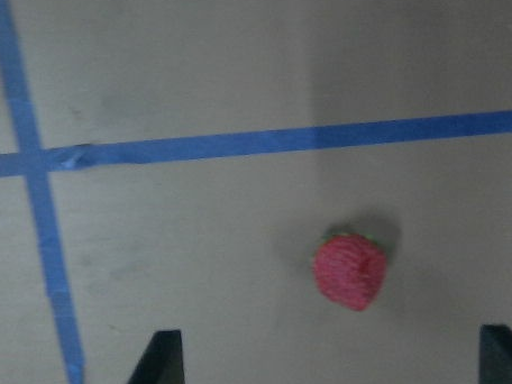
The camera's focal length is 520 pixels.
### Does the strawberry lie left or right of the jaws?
Right.

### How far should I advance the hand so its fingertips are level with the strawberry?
5.1 centimetres.

